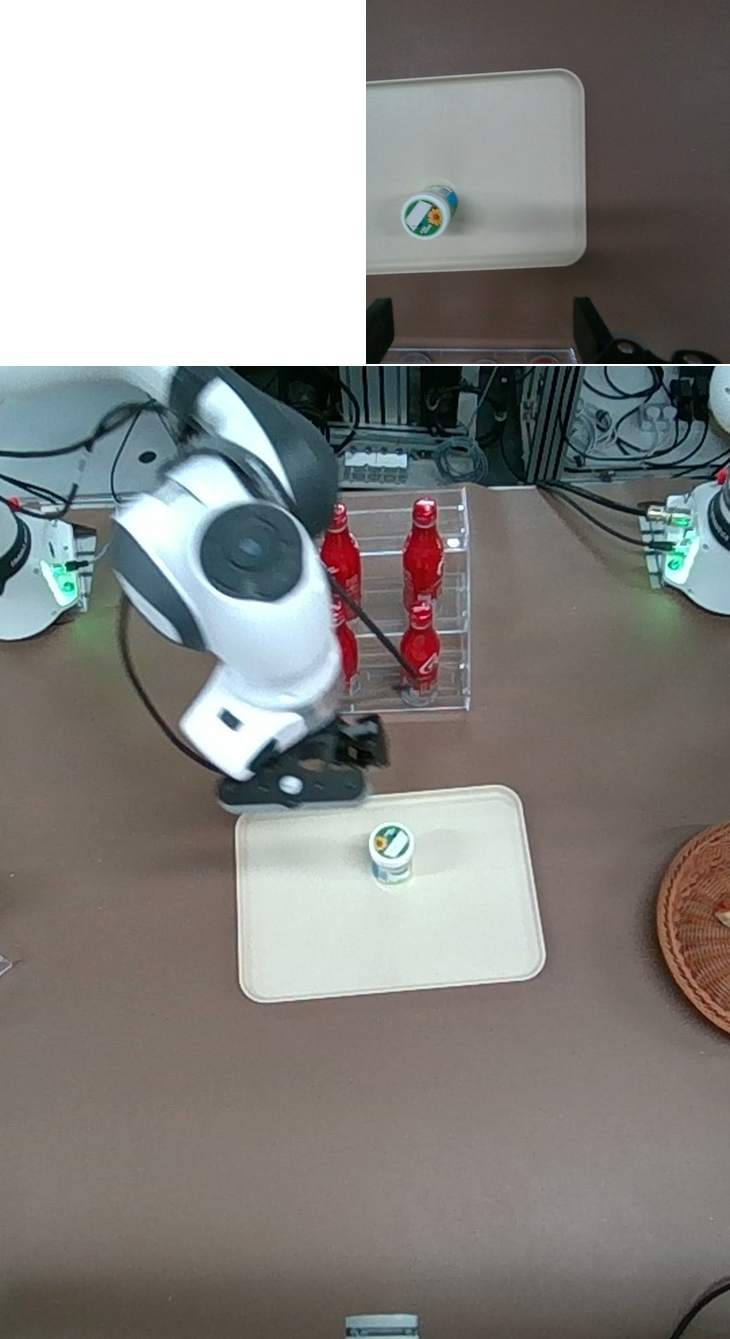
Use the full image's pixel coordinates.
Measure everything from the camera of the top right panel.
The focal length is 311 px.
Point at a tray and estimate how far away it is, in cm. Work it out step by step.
Pixel: (508, 136)
Endpoints: (438, 76), (448, 270)
Size in the image = sqrt((448 - 438)**2 + (270 - 76)**2) = 194 px
Real size ~ 27.3 cm
Distance from the camera = focal length * real size / size in the image = 311 * 27.3 / 194 = 43.8 cm
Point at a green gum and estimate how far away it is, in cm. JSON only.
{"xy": [431, 214], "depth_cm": 35.4}
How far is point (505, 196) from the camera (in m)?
0.435
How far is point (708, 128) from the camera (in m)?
0.415
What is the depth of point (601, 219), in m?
0.441
